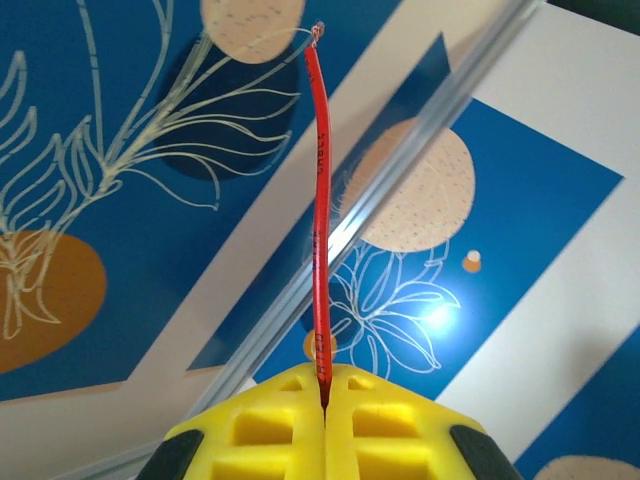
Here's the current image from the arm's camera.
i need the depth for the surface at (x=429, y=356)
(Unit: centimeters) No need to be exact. ~60 cm
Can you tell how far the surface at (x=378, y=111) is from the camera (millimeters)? ~546 mm
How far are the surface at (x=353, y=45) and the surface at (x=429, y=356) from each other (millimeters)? ~444 mm
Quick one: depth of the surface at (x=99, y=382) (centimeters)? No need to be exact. ~46 cm
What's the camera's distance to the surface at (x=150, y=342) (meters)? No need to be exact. ~0.49 m
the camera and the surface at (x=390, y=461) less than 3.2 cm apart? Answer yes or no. no
